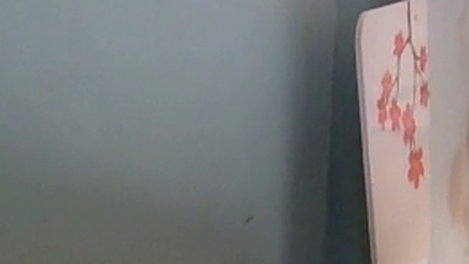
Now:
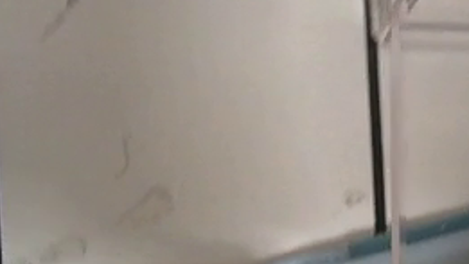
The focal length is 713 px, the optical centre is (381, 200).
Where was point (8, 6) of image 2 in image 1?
out of view
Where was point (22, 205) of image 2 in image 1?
out of view
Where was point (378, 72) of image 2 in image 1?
out of view
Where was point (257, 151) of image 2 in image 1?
out of view
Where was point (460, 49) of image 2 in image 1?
out of view
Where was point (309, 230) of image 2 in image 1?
out of view
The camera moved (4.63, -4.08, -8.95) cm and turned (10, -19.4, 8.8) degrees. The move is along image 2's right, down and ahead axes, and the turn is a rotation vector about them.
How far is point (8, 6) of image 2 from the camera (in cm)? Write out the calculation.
Same point in image 1: out of view, so can't triangulate
Depth ≈ 16.6 cm
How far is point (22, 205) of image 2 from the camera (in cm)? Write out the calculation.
Same point in image 1: out of view, so can't triangulate
Depth ≈ 16.7 cm
